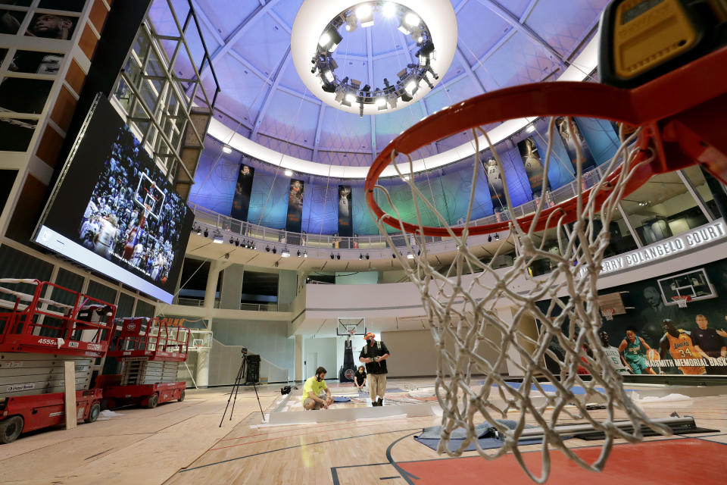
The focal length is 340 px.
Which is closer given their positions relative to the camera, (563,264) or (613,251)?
(563,264)

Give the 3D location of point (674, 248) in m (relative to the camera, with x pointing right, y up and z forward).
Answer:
(8.23, -0.17, 8.89)

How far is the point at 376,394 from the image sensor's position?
6262 mm

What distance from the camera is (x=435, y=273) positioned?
6.50ft

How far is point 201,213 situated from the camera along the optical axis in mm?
15328

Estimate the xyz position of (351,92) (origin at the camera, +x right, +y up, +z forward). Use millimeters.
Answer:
(-397, 5082, 11359)

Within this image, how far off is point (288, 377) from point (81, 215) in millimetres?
14777

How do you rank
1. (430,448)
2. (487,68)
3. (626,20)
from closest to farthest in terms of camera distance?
1. (626,20)
2. (430,448)
3. (487,68)

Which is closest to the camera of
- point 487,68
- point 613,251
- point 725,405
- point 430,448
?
point 430,448

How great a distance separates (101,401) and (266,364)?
10.4m

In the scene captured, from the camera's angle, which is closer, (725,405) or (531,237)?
(531,237)

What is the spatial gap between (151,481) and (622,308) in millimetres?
12242

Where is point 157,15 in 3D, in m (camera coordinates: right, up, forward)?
(-7.14, 7.87, 11.66)

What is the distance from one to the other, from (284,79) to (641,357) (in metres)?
17.0

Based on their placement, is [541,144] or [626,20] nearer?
[626,20]

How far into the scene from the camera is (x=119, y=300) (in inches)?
313

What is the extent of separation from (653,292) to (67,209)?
45.1 ft

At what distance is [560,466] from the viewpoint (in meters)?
2.24

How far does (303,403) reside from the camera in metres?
5.64

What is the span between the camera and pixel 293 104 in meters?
16.4

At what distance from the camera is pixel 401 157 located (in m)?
2.25

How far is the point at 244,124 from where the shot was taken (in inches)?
638

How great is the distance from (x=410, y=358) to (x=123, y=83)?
16288 mm
